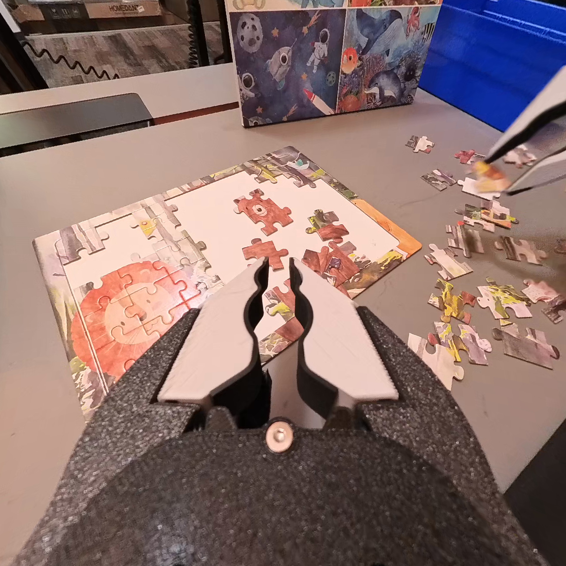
From the camera, how far is the surface at 509,480 in meters? Digits only.
0.142
is the camera less than 0.5 metres away from the surface at 410,130
Yes.
Estimate the true distance between the puzzle board located at 407,242 and the puzzle box located at 330,61. Report lengths in meters. Digits only.
0.282
distance the surface at 418,128 and the surface at 410,130
Report lengths in meters. Digits only.
0.016
From this vantage point, how far off is the puzzle board located at 407,242 in meters? Digits only.
0.240
How far does the puzzle box located at 330,61 lie from the point of view of this shot in meters? Digits only.
0.325
From this vantage point, how far off is the surface at 104,450 in meters? Digits only.
0.053
depth of the surface at 182,47
Report lengths in meters. Digits only.
2.401
